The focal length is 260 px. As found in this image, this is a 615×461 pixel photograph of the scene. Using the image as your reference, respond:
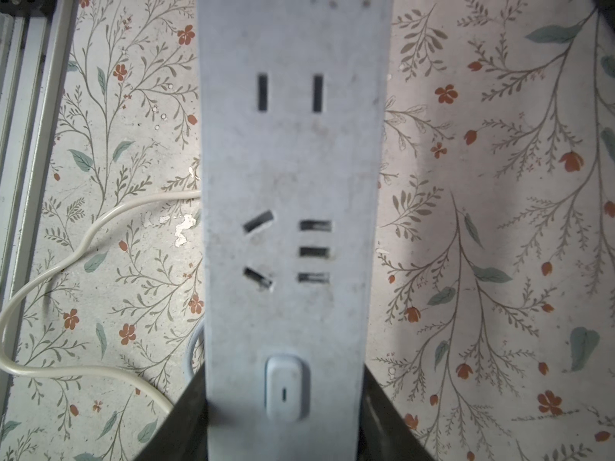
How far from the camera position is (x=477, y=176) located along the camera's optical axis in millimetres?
227

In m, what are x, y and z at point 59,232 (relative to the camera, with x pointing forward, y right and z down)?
(0.242, -0.258, 0.002)

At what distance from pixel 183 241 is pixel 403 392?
0.23m

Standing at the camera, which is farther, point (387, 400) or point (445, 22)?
point (445, 22)

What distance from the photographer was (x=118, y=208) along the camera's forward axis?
217mm

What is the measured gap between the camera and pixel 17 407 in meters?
0.23

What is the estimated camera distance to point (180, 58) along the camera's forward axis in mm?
245

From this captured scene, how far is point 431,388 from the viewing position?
21.9 cm

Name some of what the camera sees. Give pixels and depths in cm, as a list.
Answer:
- strip (288, 179): 5.8 cm

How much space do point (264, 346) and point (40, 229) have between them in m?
0.33

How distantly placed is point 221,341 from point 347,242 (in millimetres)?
38

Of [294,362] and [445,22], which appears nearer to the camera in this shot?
[294,362]

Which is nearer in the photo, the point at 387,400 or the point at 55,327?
the point at 387,400

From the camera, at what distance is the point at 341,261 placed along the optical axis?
62 millimetres

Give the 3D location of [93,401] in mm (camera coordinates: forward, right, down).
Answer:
(231, -206, 154)

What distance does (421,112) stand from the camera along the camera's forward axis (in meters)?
0.23

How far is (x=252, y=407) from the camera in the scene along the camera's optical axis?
6.6cm

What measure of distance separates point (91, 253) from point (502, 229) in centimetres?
37.4
